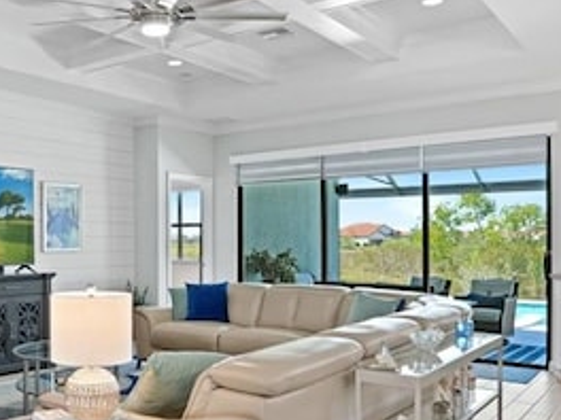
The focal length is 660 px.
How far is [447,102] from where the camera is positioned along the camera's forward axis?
7466 mm

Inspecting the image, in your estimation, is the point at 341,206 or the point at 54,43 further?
the point at 341,206

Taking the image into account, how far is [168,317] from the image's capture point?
6.36 m

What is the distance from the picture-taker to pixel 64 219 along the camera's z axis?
680 centimetres

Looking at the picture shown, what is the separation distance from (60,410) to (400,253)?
5.93 metres

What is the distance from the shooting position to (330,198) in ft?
27.4

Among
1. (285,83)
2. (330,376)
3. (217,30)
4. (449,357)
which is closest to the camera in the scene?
(330,376)

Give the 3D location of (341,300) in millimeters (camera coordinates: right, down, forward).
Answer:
(494, 805, 6089)

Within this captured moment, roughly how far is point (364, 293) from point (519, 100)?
107 inches

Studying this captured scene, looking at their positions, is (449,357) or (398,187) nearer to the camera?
(449,357)

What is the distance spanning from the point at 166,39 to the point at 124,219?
11.8 feet

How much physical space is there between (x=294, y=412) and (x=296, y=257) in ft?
19.9

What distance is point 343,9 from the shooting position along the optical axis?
512 cm

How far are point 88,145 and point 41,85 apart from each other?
1.28 meters

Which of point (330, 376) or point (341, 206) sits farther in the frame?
point (341, 206)

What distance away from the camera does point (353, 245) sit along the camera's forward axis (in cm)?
829

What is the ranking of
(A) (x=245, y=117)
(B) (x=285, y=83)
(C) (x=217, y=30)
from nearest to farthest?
(C) (x=217, y=30)
(B) (x=285, y=83)
(A) (x=245, y=117)

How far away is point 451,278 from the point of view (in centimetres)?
777

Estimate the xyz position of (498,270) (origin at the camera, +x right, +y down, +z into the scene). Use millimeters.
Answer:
(2190, 657, 7638)

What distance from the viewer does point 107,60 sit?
574cm

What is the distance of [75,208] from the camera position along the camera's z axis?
22.7 ft

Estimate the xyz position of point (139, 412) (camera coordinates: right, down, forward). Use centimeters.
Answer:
(-57, 83, 263)

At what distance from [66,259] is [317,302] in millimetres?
2694
